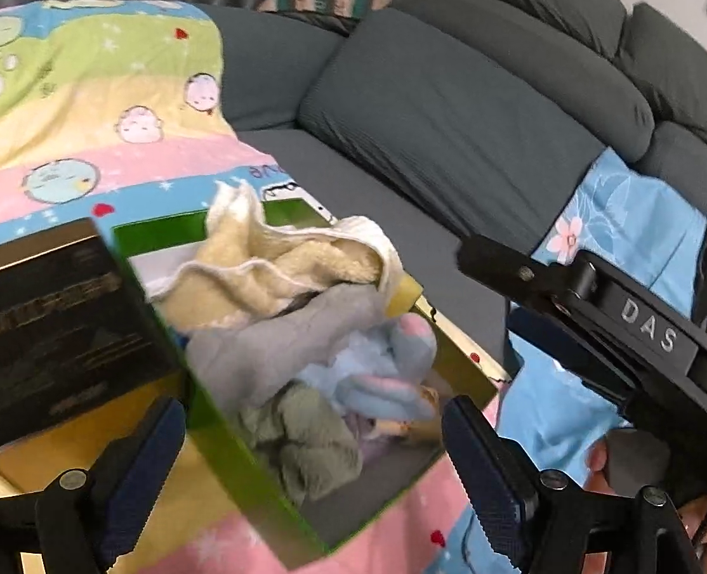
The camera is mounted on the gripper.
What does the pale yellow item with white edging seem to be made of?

It seems to be made of soft, fluffy fabric.

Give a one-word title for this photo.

Sorting

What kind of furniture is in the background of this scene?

There is a dark grey couch with large cushions.

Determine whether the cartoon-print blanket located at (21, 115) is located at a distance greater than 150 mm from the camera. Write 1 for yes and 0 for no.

1

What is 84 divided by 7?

It's 12

